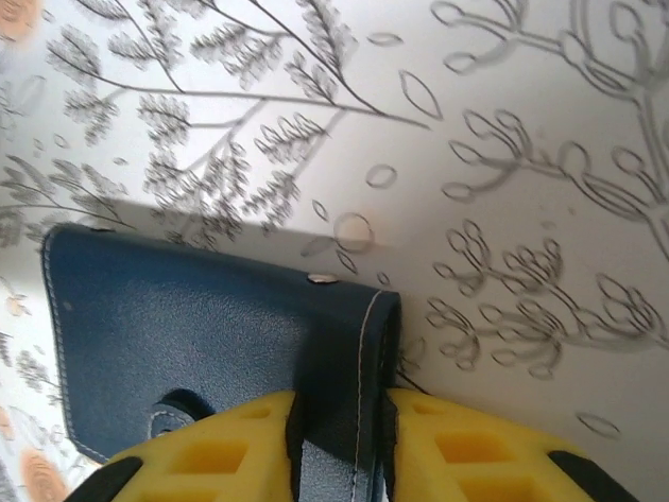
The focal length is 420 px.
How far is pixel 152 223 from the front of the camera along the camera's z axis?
0.121 m

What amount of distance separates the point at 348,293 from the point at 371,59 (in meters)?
0.047

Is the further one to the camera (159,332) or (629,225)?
(159,332)

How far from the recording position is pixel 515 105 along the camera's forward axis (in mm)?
71

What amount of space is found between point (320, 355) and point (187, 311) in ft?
0.116

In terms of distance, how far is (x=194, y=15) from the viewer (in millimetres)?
99

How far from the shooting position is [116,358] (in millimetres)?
114

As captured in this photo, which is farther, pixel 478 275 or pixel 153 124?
pixel 153 124

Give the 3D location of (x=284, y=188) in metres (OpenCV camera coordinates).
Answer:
(-0.012, -0.015, 0.097)

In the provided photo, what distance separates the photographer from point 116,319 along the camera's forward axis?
0.110m

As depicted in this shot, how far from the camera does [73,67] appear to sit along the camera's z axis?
12.4 centimetres

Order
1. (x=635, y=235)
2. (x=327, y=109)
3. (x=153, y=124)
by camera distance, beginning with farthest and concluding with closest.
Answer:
(x=153, y=124), (x=327, y=109), (x=635, y=235)

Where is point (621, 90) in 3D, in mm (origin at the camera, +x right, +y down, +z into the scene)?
(45, -25, 64)

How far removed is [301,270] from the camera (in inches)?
3.90

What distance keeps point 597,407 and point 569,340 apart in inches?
0.52

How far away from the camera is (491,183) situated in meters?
0.076

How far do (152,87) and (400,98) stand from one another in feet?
0.230

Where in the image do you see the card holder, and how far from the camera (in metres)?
[187,347], 0.100 metres
